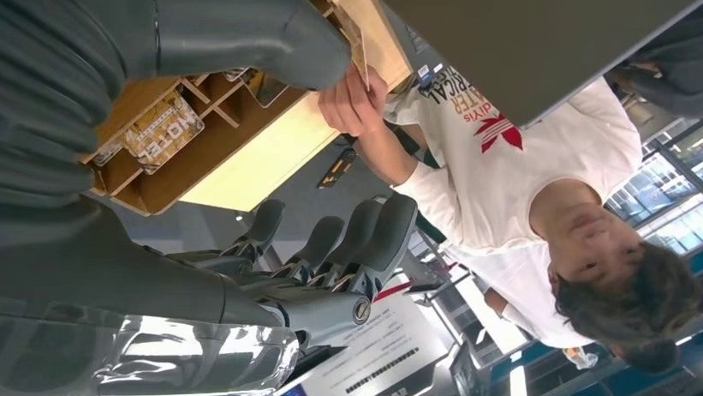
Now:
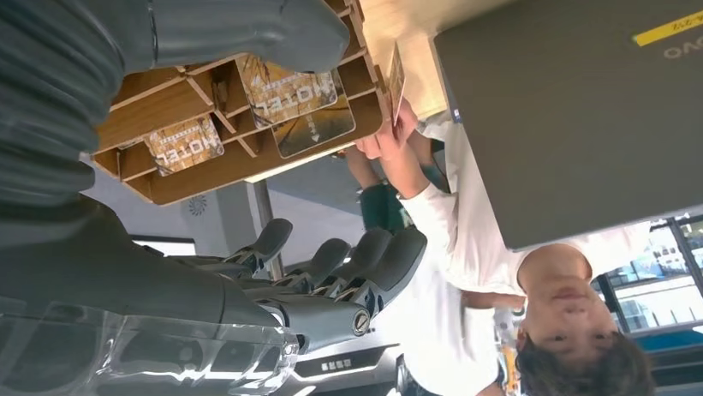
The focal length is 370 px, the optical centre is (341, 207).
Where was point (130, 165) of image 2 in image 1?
[114, 177]
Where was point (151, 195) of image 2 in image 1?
[144, 205]
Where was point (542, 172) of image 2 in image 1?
[524, 54]
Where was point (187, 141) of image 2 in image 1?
[165, 128]
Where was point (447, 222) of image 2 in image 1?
[446, 194]
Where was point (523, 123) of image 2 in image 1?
[488, 23]
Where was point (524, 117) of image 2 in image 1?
[486, 18]
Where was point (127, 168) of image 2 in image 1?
[111, 181]
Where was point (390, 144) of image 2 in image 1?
[368, 117]
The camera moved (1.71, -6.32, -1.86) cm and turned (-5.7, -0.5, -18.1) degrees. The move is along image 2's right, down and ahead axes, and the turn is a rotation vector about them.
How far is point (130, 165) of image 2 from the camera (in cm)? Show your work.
Match in image 1: (114, 177)
Lens distortion: small
With the camera's turn undone = (114, 177) rotated by (5.7, 0.5, 18.1) degrees = (140, 70)
Shift in y = 70 − 165 = -95 px
Pixels from centre = 70 − 207 = -137 px
Depth = (focal length × move down − pixels from centre × move ahead) / shift = (370 × (-6.32) − (-137) × (-1.86)) / (-95) = (-2338.4 − 254.82) / (-95) = -2593.22 / (-95) = 27.3 cm
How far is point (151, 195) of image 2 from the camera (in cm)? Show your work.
Match in image 1: (144, 205)
Lens distortion: small
With the camera's turn undone = (144, 205) rotated by (5.7, 0.5, 18.1) degrees = (162, 107)
Shift in y = 107 − 195 = -88 px
Pixels from centre = 107 − 207 = -100 px
Depth = (focal length × move down − pixels from centre × move ahead) / shift = (370 × (-6.32) − (-100) × (-1.86)) / (-88) = (-2338.4 − 186) / (-88) = -2524.4 / (-88) = 28.7 cm
